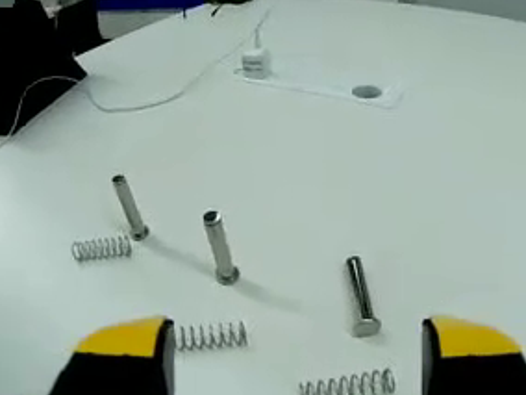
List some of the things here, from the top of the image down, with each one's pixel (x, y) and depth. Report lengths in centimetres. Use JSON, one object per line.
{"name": "metal pin", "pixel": [137, 229], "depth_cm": 29.3}
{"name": "metal spring", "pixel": [119, 245], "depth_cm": 28.6}
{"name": "metal pin", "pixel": [226, 273], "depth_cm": 25.4}
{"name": "metal pin", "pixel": [367, 325], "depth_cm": 20.7}
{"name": "metal spring", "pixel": [223, 334], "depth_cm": 21.6}

